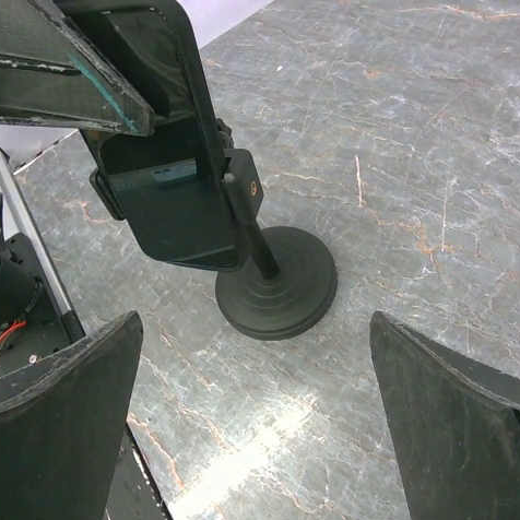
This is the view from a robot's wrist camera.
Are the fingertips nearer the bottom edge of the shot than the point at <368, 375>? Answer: no
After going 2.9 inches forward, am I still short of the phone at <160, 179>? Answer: yes
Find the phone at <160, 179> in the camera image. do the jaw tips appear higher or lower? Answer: lower
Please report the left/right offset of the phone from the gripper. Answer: left by 2 inches
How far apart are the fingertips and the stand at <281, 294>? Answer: 9 inches
